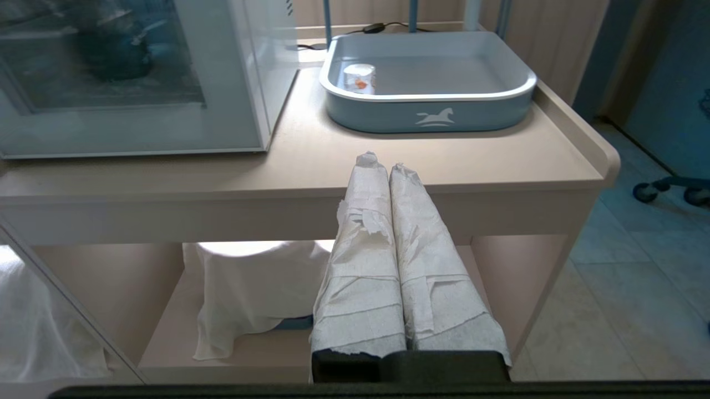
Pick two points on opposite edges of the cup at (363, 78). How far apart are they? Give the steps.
Actual size ≈ 4.9 cm
Edges: (343, 78), (374, 78)
Apparent size = 374 - 343 = 31 px
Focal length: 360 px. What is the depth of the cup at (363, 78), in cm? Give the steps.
Distance = focal length · actual size / apparent size = 360 · 4.9 / 31 = 56.9 cm
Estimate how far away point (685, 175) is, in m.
1.706
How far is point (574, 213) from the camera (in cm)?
50.1
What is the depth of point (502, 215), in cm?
49.6
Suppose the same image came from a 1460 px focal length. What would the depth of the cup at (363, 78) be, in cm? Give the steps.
Distance = focal length · actual size / apparent size = 1460 · 4.9 / 31 = 230.8 cm
